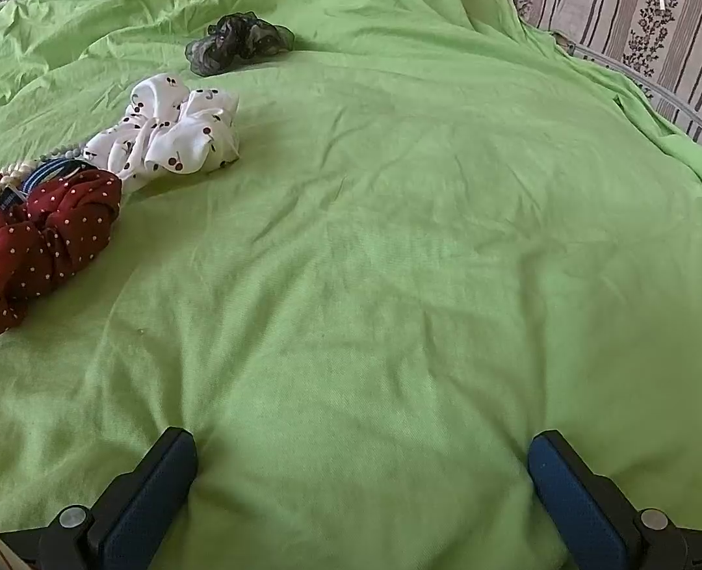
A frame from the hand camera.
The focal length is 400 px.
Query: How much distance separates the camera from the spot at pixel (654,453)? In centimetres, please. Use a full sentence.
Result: The spot at pixel (654,453) lies at roughly 9.6 centimeters from the camera.
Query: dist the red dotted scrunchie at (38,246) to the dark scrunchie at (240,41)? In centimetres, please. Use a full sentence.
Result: Taking depth into account, the red dotted scrunchie at (38,246) and the dark scrunchie at (240,41) are 30.3 centimeters apart.
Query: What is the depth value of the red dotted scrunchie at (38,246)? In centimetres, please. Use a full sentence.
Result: The red dotted scrunchie at (38,246) has a depth from the camera of 11.8 centimeters.
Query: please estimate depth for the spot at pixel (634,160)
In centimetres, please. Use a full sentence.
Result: The distance between the lens and the spot at pixel (634,160) is 23.9 centimeters.
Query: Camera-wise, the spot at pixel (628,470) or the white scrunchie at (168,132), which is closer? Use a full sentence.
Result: Comparing how far the spot at pixel (628,470) and the white scrunchie at (168,132) are from the camera, the nearer is the spot at pixel (628,470).
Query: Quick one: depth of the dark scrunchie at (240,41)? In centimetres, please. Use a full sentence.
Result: The dark scrunchie at (240,41) has a depth from the camera of 32.6 centimeters.
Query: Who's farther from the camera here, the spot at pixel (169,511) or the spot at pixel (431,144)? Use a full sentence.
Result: Of the spot at pixel (169,511) and the spot at pixel (431,144), the camera is farther from the spot at pixel (431,144).
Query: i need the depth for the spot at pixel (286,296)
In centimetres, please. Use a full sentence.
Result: The spot at pixel (286,296) sits 13.8 centimeters from the camera.
